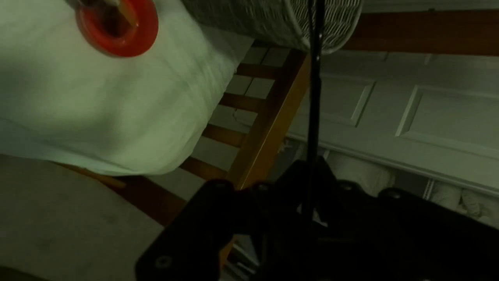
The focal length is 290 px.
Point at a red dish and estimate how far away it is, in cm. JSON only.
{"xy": [130, 44], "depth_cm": 48.7}
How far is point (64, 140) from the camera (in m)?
0.478
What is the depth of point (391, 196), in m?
0.118
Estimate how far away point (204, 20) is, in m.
0.552
